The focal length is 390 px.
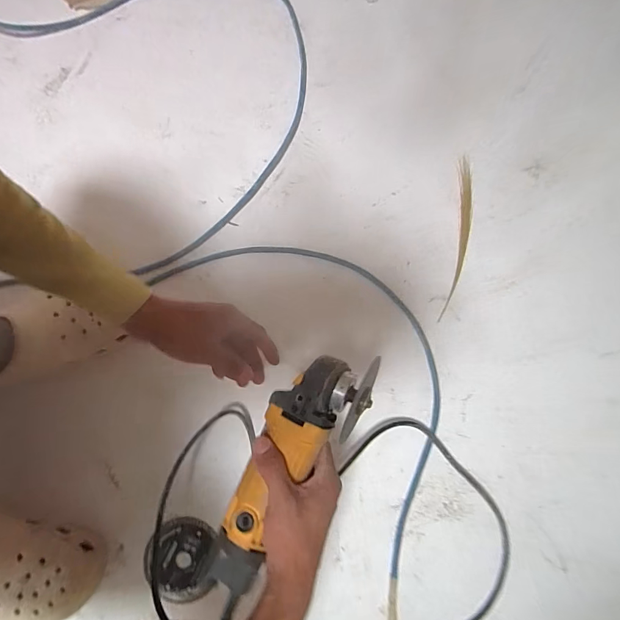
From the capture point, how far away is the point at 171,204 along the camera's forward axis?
571 mm

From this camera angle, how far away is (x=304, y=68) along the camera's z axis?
601mm

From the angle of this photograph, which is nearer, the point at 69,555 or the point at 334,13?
the point at 69,555

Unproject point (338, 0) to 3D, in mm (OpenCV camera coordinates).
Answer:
(48, -511, 637)

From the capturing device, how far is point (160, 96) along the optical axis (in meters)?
0.61

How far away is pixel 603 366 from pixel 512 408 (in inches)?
5.61

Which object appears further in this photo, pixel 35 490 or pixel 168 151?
pixel 168 151

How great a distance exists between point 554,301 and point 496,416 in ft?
0.61

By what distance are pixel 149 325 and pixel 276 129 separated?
38.5 centimetres

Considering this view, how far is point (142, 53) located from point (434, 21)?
477 millimetres

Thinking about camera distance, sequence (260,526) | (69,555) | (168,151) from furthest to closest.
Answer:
(168,151) > (69,555) > (260,526)

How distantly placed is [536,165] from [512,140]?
53 millimetres

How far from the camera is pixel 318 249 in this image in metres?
0.56

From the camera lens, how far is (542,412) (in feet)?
1.73

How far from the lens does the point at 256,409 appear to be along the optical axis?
523 millimetres

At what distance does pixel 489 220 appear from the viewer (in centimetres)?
58.1

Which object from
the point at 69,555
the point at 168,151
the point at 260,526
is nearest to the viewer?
the point at 260,526

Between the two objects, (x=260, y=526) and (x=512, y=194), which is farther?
(x=512, y=194)

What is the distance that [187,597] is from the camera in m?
0.48

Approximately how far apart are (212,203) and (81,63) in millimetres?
322

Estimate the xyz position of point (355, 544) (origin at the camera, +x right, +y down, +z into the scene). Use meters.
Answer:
(0.059, 0.304, 0.501)

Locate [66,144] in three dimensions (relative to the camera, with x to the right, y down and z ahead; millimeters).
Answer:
(-374, -254, 593)

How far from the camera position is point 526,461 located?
0.52 metres
